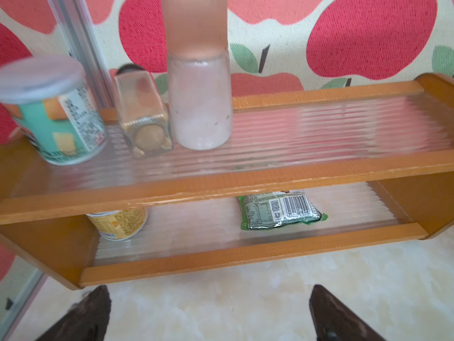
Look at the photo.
[request] In the wrist camera image, what side-to-side and up-down translation aligns the tool tip with the wooden rack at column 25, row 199 (inches)?
[reply] left: 5.9 inches, up: 0.0 inches
[request] left or right to line up w/ the green packet?
[reply] right
[request] How far forward of the tool tip is the wooden rack, along the tool axis (inches)?
[reply] 3.0 inches
[request] The green packet: how far in front of the fingers, along the direction the hand points (inches)?
[reply] 7.2 inches
